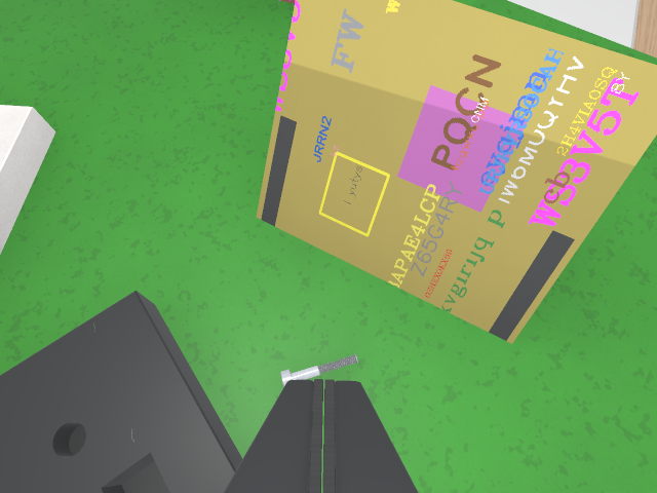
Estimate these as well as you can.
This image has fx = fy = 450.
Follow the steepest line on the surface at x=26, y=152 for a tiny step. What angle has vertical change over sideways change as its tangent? 90°
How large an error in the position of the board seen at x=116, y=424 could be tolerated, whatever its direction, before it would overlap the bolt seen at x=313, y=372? 2.0 cm
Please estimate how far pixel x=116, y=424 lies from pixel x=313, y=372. 5.5 cm
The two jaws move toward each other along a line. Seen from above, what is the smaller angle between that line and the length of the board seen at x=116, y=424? 53°
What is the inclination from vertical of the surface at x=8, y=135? 90°
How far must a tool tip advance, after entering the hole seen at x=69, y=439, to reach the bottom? 0.7 cm
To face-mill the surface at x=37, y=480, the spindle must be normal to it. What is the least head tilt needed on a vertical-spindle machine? 0°
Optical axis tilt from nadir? 25°
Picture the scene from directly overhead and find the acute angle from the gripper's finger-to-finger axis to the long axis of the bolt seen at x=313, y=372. 17°
